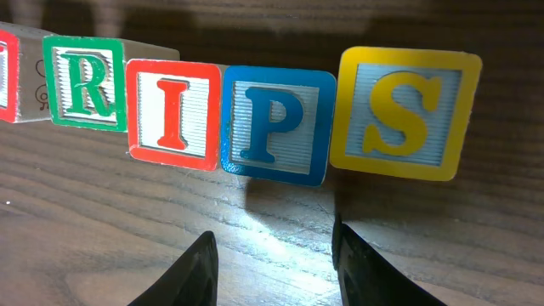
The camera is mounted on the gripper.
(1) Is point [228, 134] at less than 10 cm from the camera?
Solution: yes
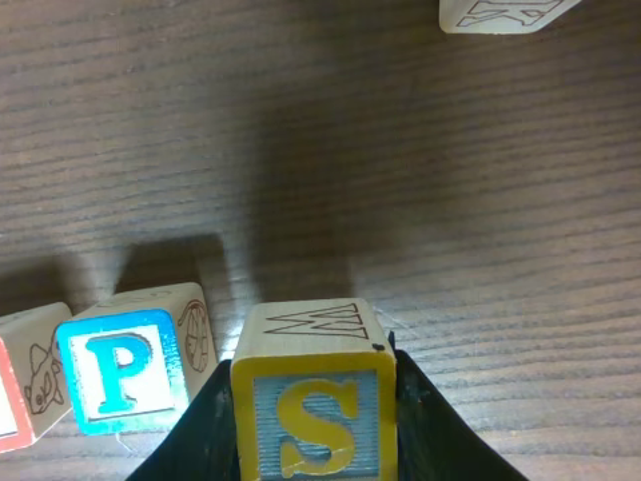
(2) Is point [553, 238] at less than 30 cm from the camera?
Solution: yes
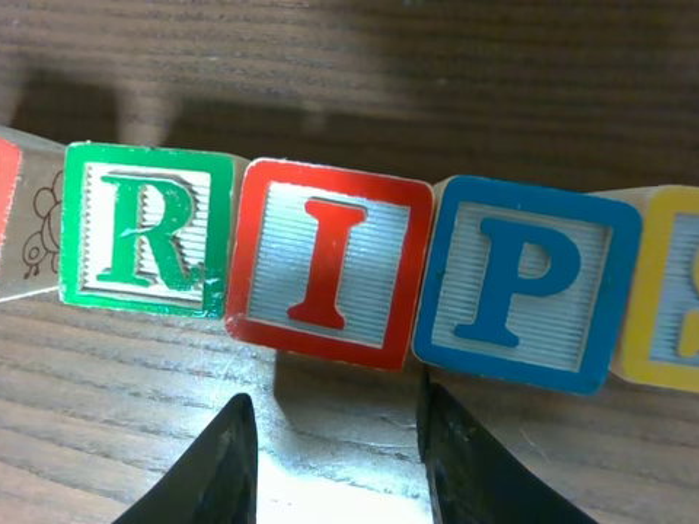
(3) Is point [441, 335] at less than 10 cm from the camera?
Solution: yes
